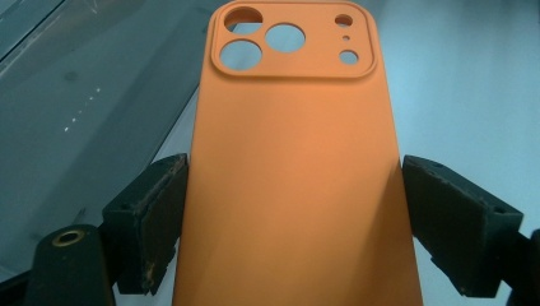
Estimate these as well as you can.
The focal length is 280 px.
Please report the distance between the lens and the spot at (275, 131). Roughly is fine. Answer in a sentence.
The distance from the camera to the spot at (275, 131) is 9 cm.
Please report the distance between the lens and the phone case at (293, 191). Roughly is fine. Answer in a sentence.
The distance from the camera to the phone case at (293, 191) is 8 cm.
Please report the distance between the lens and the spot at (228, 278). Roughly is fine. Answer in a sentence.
The distance from the camera to the spot at (228, 278) is 7 cm.
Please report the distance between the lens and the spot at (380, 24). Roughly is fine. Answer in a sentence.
The distance from the camera to the spot at (380, 24) is 22 cm.
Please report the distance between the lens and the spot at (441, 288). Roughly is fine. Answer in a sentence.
The distance from the camera to the spot at (441, 288) is 15 cm.
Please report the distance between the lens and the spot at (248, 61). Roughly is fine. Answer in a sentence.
The distance from the camera to the spot at (248, 61) is 20 cm.
